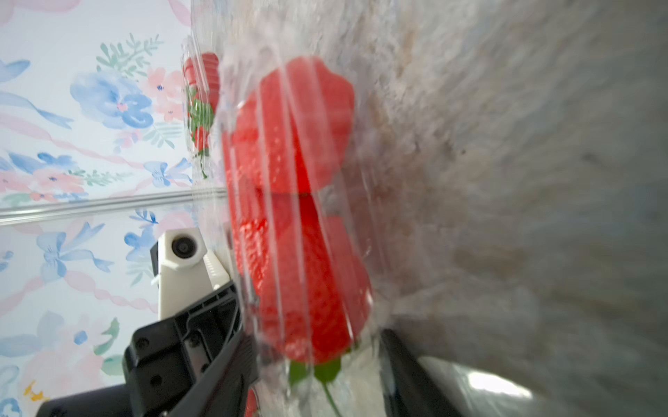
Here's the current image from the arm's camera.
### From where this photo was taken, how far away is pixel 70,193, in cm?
68.7 cm.

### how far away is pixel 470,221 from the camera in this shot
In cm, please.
6.4 cm.

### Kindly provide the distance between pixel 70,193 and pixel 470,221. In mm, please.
994 mm.

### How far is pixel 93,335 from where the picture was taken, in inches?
24.8 in.

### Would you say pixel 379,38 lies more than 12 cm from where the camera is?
No.

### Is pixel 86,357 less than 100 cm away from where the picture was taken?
Yes.

